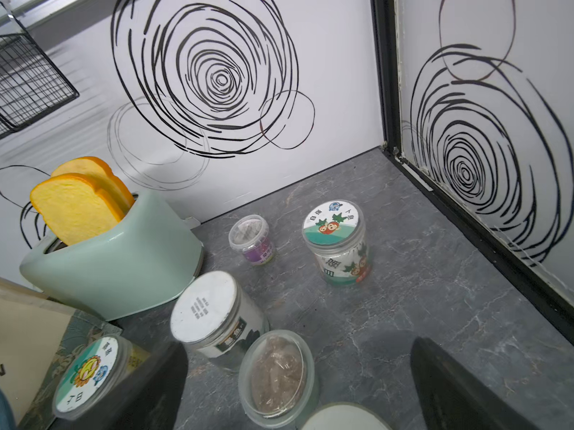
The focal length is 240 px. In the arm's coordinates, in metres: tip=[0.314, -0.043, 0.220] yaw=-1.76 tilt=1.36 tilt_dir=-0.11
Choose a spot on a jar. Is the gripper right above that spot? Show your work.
Jar: pixel (335, 223)
Going straight down, the gripper lands at: (354, 424)
Error right in the picture ≈ 0.006 m (measured parallel to the ground, though from here the point appears left of the landing spot)
Error up in the picture ≈ 0.196 m
Picture right, in the arm's axes = (cos(yaw), sin(yaw)) = (cos(-1.76), sin(-1.76)) = (-0.188, -0.982)
Picture up, in the arm's axes = (-sin(yaw), cos(yaw)) = (0.982, -0.188)
Move = error right × picture right + error up × picture up = 0.006 × (-0.188, -0.982) + 0.196 × (0.982, -0.188) = (0.191, -0.043) m
New position = tip + move = (0.314, -0.043) + (0.191, -0.043) = (0.505, -0.086) m
Length of the move = √(0.191² + (-0.043)²) = 0.196 m
Lined up (within 0.02 m)? 0.196 ≥ 0.02, so no
